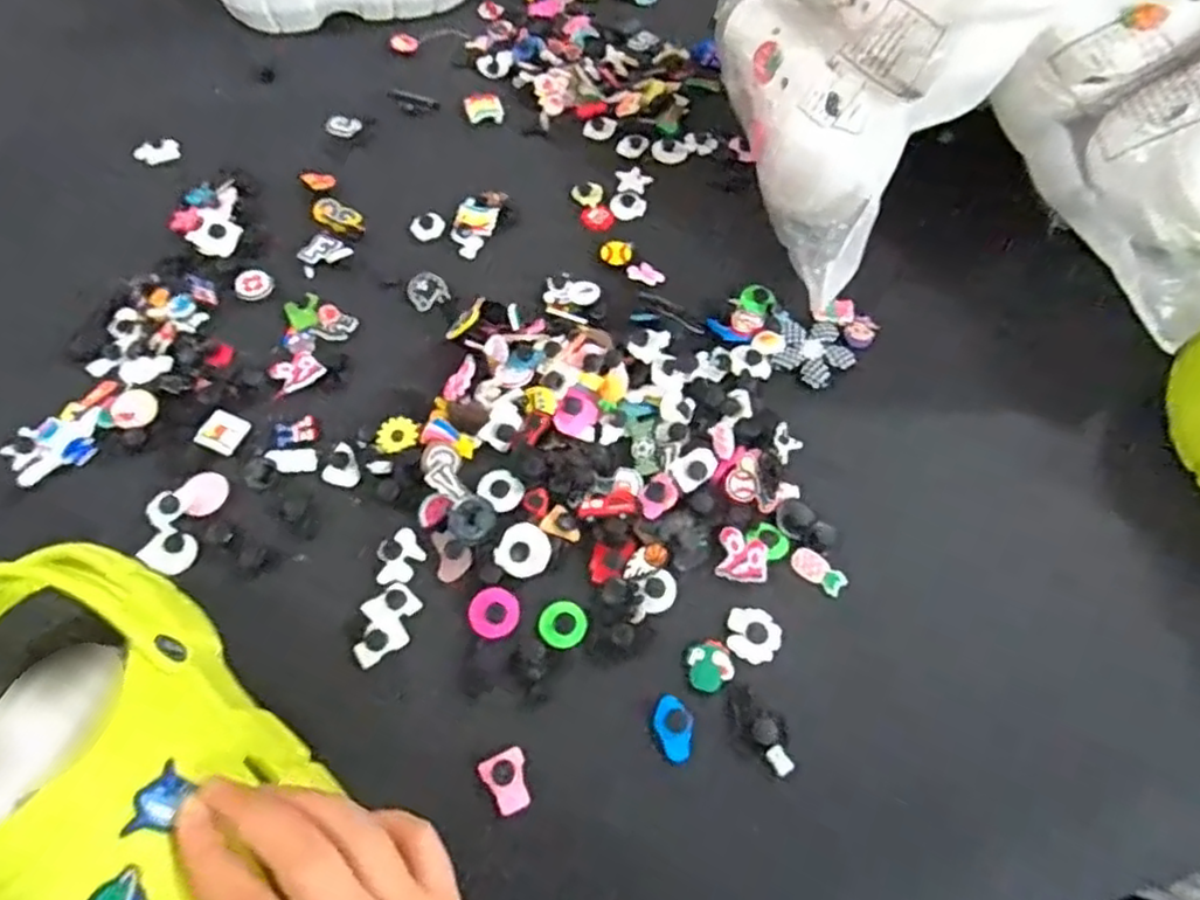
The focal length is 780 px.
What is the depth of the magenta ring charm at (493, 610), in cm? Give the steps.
Edge pixels: (466, 613), (520, 613)
Actual size ~ 2.9 cm
Size in pixels = 520 - 466 = 54 px
Depth = focal length * actual size / size in pixels = 780 * 2.9 / 54 = 41.9 cm
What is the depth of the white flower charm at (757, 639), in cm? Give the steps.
Edge pixels: (753, 607), (753, 665)
Actual size ~ 3.0 cm
Size in pixels = 665 - 607 = 58 px
Depth = focal length * actual size / size in pixels = 780 * 3.0 / 58 = 40.3 cm
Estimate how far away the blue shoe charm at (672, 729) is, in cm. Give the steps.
Edge pixels: (673, 695), (670, 763)
Actual size ~ 3.4 cm
Size in pixels = sqrt((673 - 670)**2 + (763 - 695)**2) = 68 px
Depth = focal length * actual size / size in pixels = 780 * 3.4 / 68 = 39.0 cm
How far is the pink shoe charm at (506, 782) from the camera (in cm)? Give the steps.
Edge pixels: (495, 753), (523, 810)
Actual size ~ 3.0 cm
Size in pixels = sqrt((523 - 495)**2 + (810 - 753)**2) = 64 px
Depth = focal length * actual size / size in pixels = 780 * 3.0 / 64 = 36.6 cm
